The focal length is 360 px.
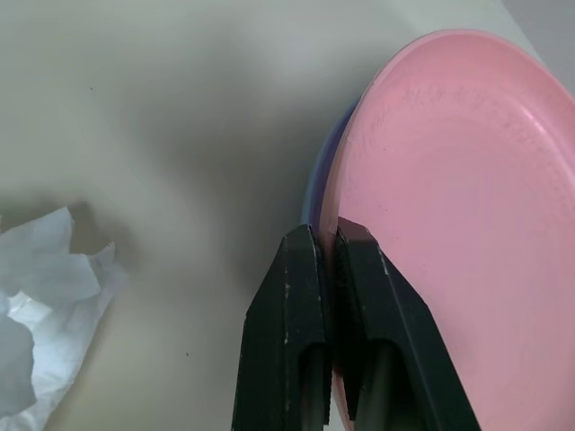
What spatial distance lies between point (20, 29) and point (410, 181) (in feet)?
0.502

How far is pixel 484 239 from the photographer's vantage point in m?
0.161

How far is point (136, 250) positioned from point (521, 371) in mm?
168

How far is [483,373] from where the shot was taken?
142 millimetres

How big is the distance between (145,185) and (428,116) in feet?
0.393

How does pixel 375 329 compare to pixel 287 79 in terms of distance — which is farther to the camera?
pixel 287 79

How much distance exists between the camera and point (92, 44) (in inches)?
5.26

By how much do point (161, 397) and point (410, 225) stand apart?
10.7 cm

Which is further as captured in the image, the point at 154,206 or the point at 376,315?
the point at 154,206

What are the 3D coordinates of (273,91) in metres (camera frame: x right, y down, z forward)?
(-0.005, -0.059, 0.171)

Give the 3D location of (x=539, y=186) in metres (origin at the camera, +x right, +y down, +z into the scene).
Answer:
(0.135, -0.014, 0.187)

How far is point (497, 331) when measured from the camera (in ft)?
0.495

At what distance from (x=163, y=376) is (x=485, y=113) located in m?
0.181

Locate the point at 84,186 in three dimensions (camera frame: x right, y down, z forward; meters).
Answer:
(-0.068, -0.009, 0.120)

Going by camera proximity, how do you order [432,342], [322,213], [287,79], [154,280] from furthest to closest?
[287,79]
[154,280]
[322,213]
[432,342]

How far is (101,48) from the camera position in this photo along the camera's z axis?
0.444 ft

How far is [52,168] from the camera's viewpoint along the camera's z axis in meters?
0.116

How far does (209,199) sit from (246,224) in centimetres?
1.8

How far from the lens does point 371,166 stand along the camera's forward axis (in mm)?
130

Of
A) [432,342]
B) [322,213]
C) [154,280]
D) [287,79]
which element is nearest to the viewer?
[432,342]

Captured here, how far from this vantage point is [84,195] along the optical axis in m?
0.119

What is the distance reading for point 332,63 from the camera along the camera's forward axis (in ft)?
0.644

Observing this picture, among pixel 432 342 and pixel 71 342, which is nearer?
pixel 432 342
